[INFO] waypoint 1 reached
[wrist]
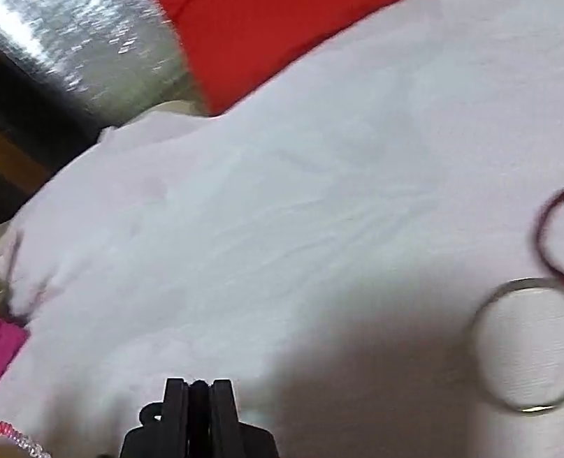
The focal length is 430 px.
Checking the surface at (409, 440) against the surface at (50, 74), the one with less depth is the surface at (409, 440).
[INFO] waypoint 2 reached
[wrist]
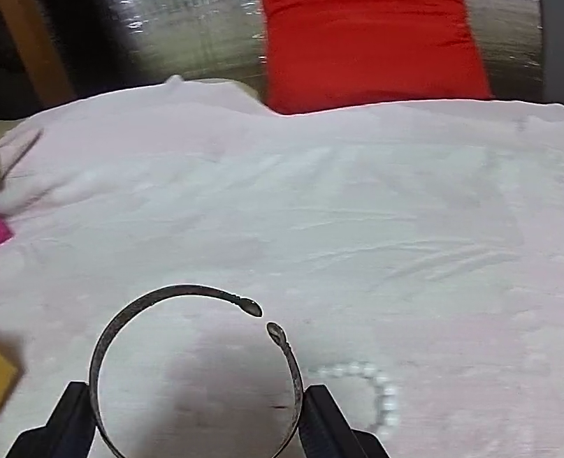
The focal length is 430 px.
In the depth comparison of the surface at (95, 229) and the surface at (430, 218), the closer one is the surface at (430, 218).
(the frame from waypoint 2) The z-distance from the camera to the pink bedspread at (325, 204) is 39.7 centimeters.
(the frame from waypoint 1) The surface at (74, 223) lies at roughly 60.4 centimeters from the camera.
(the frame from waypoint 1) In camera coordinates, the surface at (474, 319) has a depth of 19.0 centimeters.
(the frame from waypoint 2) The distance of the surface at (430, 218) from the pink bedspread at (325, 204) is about 9.8 centimeters.
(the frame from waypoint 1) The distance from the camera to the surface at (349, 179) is 31.3 centimeters.
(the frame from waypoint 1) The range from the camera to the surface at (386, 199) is 27.7 centimeters.
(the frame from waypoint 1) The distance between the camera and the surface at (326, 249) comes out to 27.9 centimeters.
